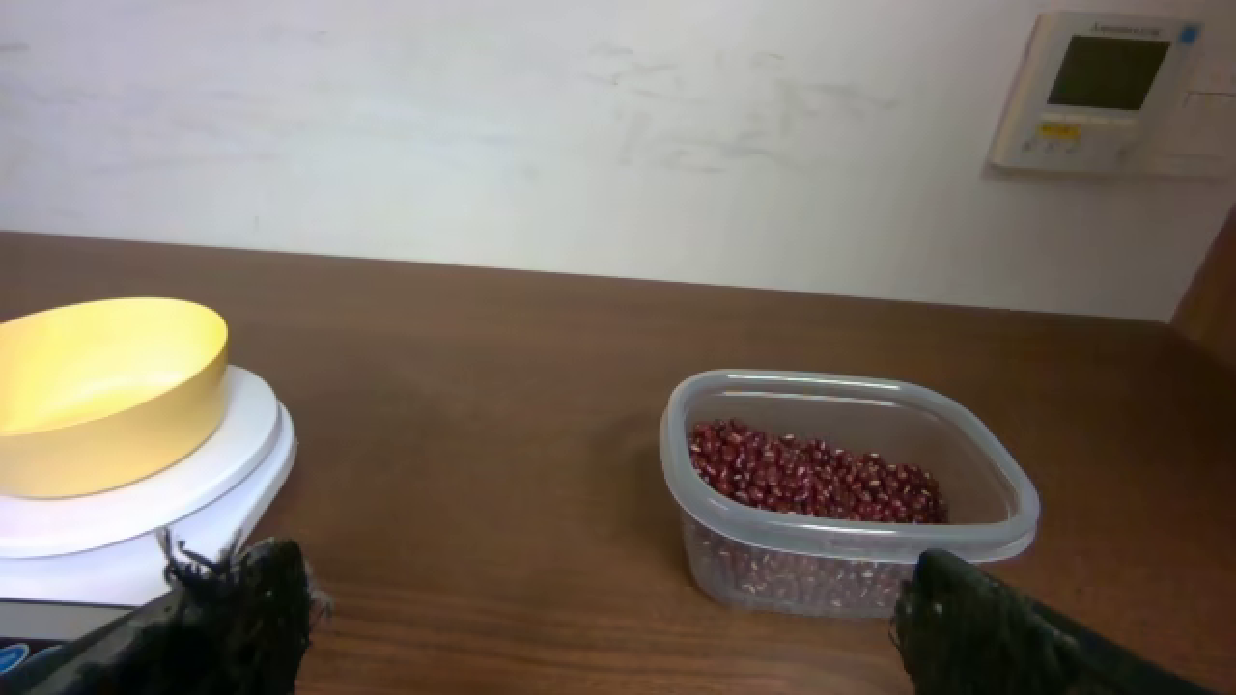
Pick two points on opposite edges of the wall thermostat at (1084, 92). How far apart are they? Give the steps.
Physical size ≈ 13.7 cm
Opposite edges: (1015, 87), (1175, 99)
Size in pixels = √((1175 − 1015)² + (99 − 87)²) = 160 px
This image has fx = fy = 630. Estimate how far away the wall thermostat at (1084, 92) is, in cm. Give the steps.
Distance from the camera = focal length × physical size / size in pixels = 630 × 13.7 / 160 = 53.9 cm
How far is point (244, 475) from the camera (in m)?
0.306
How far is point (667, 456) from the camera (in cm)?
28.3
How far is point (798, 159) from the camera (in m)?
0.572
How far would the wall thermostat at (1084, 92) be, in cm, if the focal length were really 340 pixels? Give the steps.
Distance from the camera = focal length × physical size / size in pixels = 340 × 13.7 / 160 = 29.1 cm
